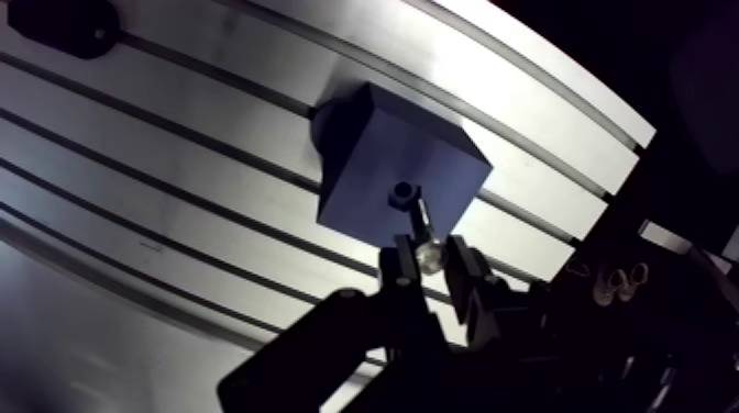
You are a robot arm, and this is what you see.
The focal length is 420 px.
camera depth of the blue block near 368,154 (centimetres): 22
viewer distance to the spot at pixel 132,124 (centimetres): 28
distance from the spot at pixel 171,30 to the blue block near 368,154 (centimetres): 16
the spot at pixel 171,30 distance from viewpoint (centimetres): 25
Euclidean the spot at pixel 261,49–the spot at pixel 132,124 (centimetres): 11
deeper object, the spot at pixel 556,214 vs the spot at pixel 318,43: spot at pixel 556,214
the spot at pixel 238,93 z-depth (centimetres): 27
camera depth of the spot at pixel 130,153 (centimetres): 29
